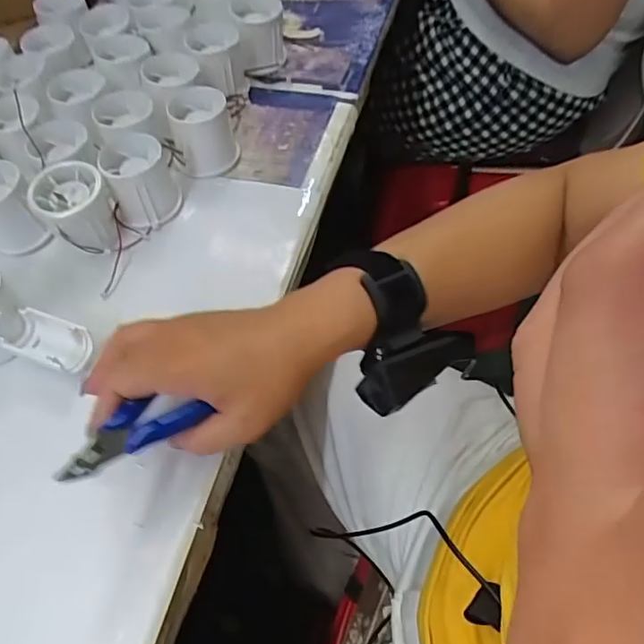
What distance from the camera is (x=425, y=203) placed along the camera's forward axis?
952 mm

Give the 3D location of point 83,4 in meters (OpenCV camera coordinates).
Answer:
(-0.243, -0.317, 0.563)

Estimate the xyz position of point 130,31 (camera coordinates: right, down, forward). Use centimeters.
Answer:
(-18.4, -27.1, 52.8)

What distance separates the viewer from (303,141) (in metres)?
0.503

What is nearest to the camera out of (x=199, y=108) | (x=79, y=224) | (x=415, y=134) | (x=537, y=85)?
(x=79, y=224)

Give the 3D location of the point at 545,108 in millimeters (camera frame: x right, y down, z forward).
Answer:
(298, -279, 775)

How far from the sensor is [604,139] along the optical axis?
89.3cm

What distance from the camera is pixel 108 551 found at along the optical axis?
0.954ft

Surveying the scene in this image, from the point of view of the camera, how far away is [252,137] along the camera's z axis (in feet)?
1.664

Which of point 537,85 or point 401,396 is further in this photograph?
point 537,85

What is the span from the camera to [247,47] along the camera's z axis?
53.1cm

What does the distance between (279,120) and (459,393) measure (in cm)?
30.8

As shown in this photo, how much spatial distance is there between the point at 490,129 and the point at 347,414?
51.3 cm

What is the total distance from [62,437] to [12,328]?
0.295 ft

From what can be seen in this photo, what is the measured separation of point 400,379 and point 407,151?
0.631m

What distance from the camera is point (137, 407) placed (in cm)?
28.4

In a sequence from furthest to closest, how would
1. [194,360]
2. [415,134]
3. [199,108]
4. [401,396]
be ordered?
[415,134] → [199,108] → [401,396] → [194,360]

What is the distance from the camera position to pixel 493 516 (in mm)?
342

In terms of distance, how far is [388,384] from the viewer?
1.020ft

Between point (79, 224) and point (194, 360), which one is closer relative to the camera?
point (194, 360)

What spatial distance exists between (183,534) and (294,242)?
24.4 centimetres

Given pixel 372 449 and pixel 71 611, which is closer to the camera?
pixel 71 611

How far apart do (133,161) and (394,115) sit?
51.0cm
